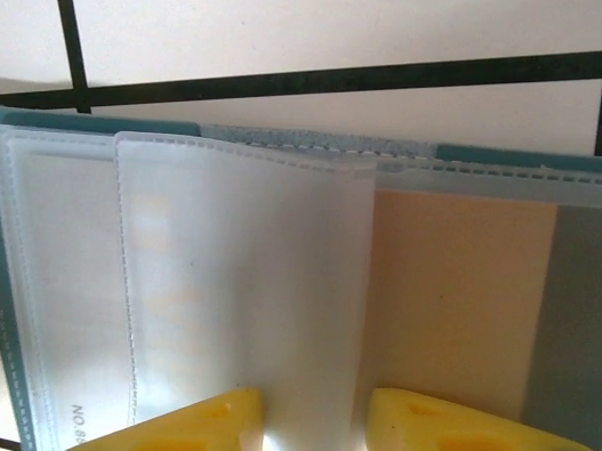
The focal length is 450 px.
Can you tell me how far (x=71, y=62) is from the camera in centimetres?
9.7

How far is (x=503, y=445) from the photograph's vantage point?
6.6 centimetres

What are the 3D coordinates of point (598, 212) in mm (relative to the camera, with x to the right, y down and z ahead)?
(47, -2, 70)

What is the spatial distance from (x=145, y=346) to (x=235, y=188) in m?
0.042

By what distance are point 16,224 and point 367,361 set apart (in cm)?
8.0

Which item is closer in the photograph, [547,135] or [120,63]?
[547,135]

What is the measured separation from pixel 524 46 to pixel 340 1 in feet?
0.100

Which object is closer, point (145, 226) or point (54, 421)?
point (145, 226)

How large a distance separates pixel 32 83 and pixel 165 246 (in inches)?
2.00

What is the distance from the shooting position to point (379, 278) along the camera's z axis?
0.264ft

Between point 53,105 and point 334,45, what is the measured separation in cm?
6.5

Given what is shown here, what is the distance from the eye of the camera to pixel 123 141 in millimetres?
83

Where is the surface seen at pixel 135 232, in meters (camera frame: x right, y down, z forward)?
(-0.032, 0.001, 0.088)

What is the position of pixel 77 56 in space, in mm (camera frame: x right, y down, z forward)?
(-47, -35, 96)

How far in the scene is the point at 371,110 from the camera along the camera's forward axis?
3.11 inches

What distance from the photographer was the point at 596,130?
6.9 centimetres

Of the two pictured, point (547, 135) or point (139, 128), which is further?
point (139, 128)

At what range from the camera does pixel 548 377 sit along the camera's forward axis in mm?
77

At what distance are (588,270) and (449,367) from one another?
29 mm

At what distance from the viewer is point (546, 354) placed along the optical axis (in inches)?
3.00

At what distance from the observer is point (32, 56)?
0.100m
